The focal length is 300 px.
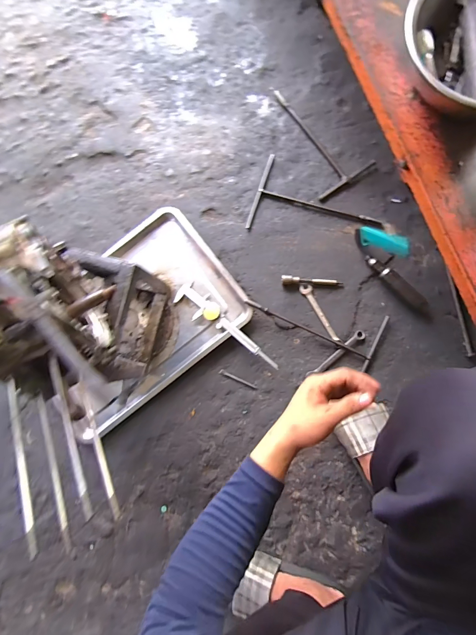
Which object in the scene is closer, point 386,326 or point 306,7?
point 386,326

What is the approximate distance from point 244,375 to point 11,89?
1.011 m

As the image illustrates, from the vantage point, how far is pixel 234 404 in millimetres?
672

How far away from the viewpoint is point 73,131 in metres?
0.786

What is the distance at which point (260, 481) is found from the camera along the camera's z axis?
0.368 metres

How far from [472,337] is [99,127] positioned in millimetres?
1020

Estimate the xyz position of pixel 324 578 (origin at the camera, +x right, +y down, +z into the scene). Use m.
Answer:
(0.172, 0.520, 0.595)

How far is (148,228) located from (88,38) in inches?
23.57

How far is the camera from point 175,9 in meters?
0.798

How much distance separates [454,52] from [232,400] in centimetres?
75.6

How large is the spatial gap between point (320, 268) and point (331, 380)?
14.10 inches

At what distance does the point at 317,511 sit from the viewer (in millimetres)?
621

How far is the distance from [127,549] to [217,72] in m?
1.154

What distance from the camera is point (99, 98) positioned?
792 mm

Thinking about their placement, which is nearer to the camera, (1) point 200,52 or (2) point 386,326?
(2) point 386,326

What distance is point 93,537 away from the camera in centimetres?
66.8

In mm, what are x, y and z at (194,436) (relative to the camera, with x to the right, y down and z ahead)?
(-97, 263, 662)

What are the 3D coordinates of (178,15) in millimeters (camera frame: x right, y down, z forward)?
(-157, -804, 795)

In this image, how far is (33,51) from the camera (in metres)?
0.843

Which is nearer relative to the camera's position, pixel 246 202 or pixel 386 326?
pixel 386 326

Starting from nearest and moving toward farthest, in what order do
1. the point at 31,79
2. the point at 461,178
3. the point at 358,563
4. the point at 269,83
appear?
1. the point at 461,178
2. the point at 358,563
3. the point at 269,83
4. the point at 31,79

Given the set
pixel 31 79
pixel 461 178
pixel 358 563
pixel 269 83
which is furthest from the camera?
pixel 31 79

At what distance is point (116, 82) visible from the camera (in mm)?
793
